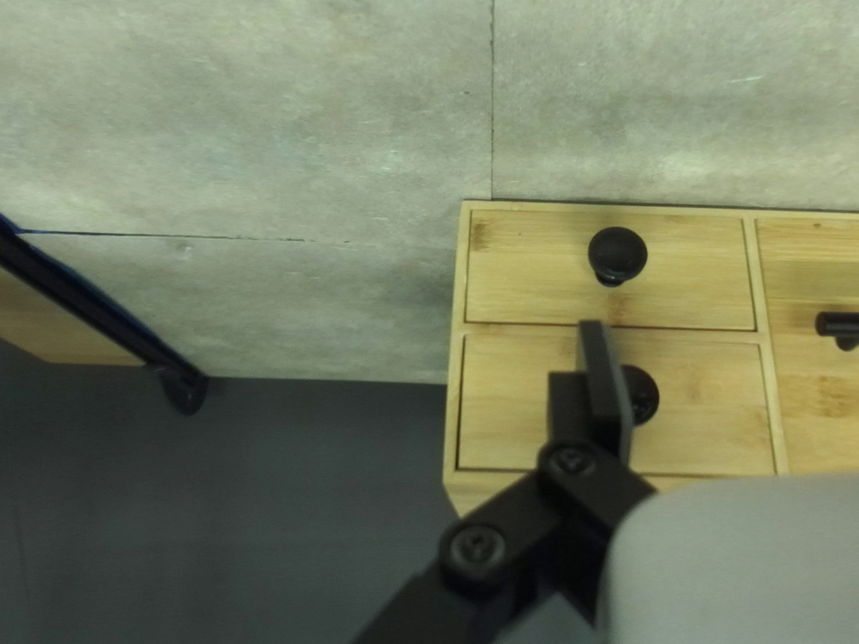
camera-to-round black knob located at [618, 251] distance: 32.5cm
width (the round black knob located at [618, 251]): 2.9cm
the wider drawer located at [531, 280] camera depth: 34.5cm
